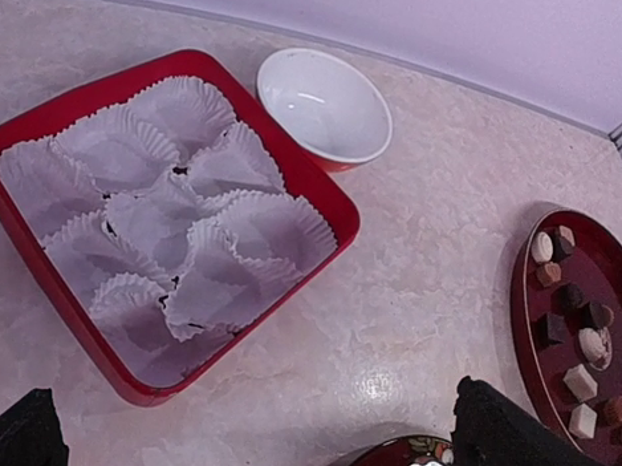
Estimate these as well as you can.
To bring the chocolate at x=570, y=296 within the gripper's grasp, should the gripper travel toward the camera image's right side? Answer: yes
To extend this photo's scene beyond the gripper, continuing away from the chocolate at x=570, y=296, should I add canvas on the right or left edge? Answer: left
